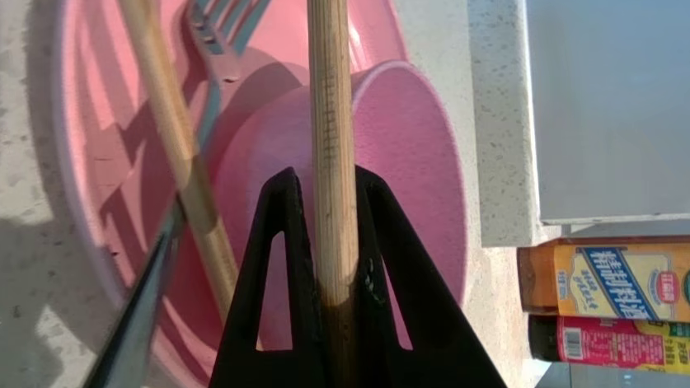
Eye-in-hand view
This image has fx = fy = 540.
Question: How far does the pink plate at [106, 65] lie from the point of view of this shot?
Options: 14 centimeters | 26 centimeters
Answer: 14 centimeters

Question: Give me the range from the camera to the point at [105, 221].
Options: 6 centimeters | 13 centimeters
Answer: 13 centimeters

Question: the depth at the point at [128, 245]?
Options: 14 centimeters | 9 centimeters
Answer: 14 centimeters

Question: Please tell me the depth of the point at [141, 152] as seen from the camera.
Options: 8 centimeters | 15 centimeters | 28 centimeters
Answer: 15 centimeters

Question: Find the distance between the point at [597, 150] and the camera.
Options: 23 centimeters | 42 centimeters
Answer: 42 centimeters

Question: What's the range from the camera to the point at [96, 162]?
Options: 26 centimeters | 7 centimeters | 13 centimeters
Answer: 13 centimeters

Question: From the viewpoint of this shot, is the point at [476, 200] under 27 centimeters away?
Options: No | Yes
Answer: No

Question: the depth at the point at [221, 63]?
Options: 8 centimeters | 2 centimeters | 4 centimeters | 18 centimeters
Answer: 18 centimeters

